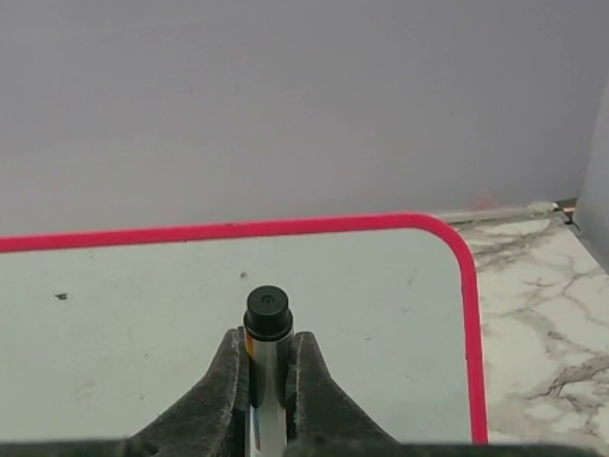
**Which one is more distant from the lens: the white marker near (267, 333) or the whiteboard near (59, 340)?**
The whiteboard

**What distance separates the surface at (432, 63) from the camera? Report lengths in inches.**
Around 22.2 in

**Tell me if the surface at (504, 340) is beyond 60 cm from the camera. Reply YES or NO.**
NO

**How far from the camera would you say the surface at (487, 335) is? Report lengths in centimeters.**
Around 47.9 cm

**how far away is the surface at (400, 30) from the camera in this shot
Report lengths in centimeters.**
Around 54.4 cm

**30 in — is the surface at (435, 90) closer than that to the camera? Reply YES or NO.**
YES

